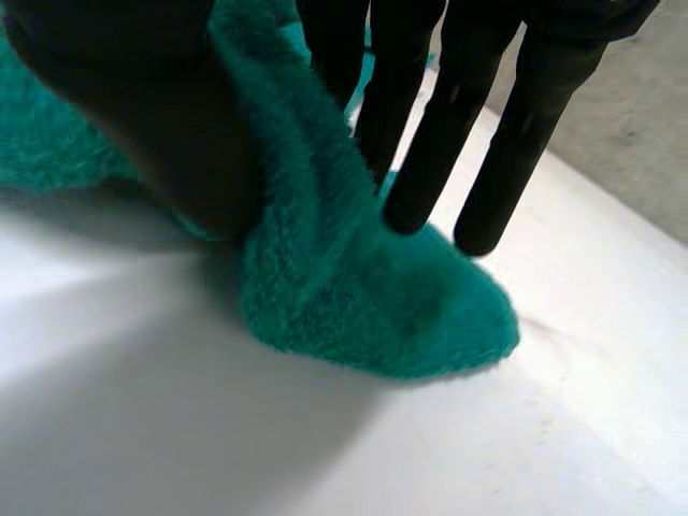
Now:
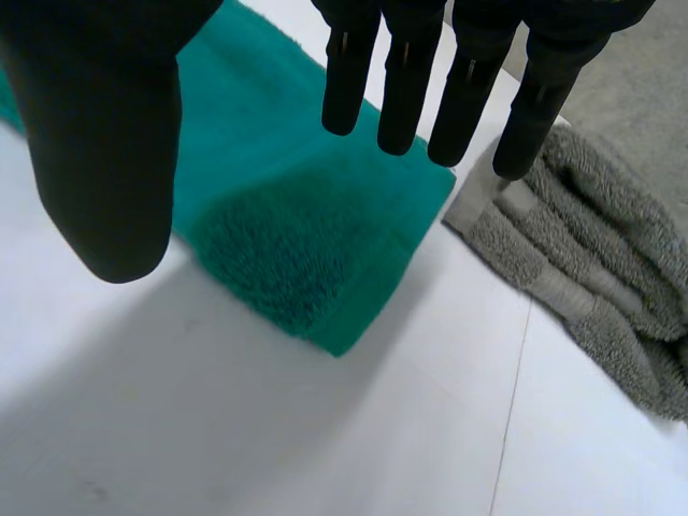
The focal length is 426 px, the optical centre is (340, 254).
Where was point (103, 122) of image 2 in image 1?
on the gripper
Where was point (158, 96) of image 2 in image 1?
on the gripper
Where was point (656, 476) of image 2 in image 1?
out of view
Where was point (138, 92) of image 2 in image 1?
on the gripper
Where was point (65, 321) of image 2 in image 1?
out of view
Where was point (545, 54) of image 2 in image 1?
on the gripper
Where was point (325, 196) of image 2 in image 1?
out of view
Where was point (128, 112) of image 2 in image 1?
on the gripper
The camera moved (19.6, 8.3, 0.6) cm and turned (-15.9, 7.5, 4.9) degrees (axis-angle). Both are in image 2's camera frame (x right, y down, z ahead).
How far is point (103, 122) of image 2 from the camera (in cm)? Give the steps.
Same point in image 1: it moves with the camera, so can't triangulate
Depth: about 6.1 cm
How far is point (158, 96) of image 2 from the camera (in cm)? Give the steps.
Same point in image 1: it moves with the camera, so can't triangulate
Depth: about 6.3 cm
